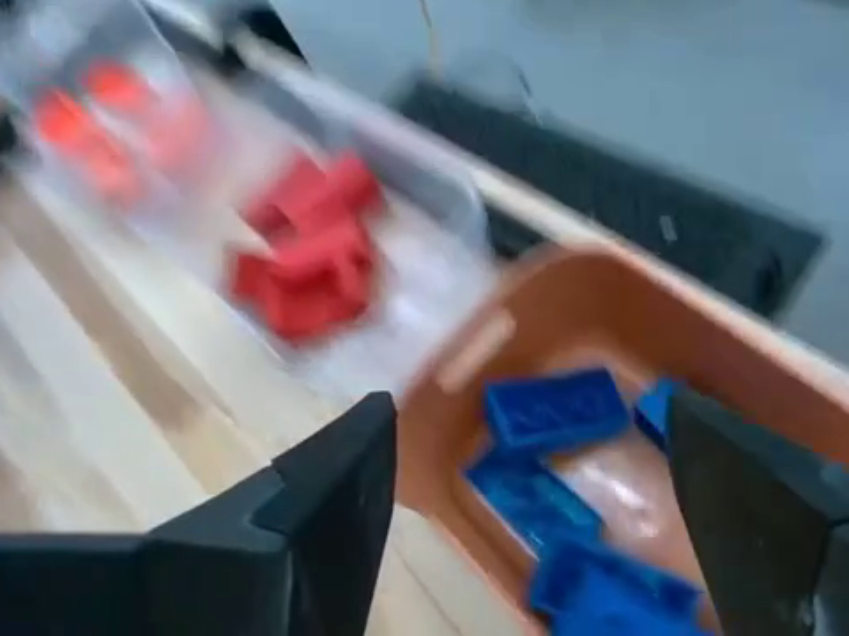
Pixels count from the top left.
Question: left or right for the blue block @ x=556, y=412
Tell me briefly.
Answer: To center on the blue block @ x=556, y=412, the arm must translate right.

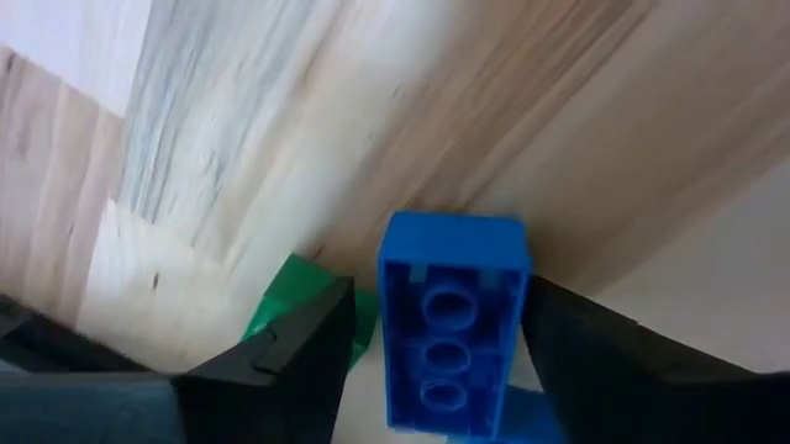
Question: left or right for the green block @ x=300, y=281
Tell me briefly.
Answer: To center on the green block @ x=300, y=281, the arm must translate left.

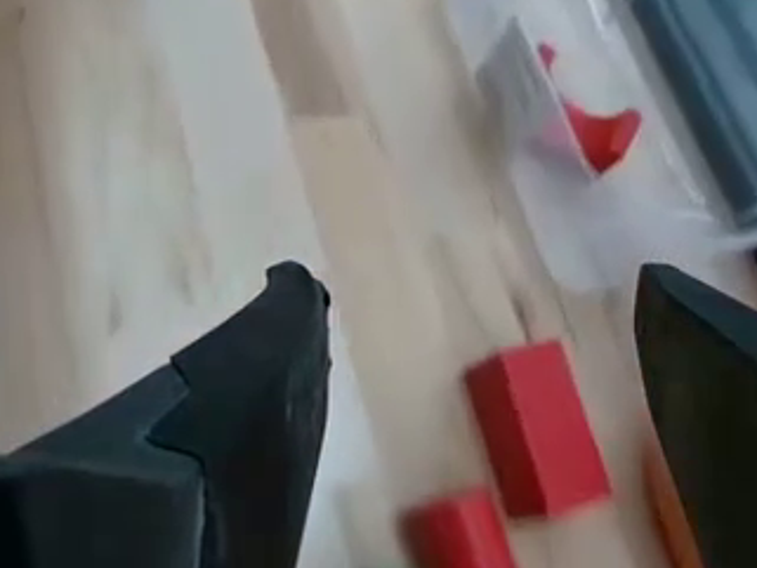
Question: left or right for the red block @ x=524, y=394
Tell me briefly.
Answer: To center on the red block @ x=524, y=394, the arm must translate right.

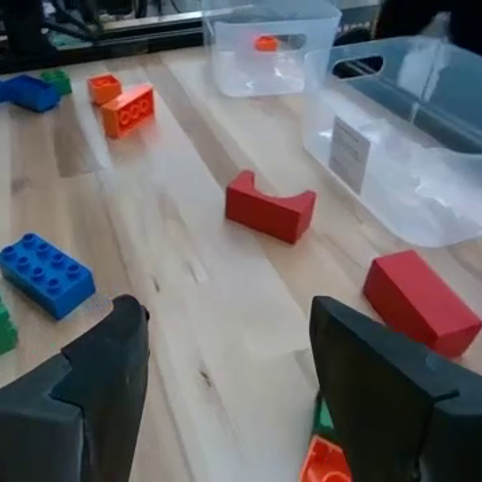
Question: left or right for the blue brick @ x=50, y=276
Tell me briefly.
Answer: To center on the blue brick @ x=50, y=276, the arm must translate left.

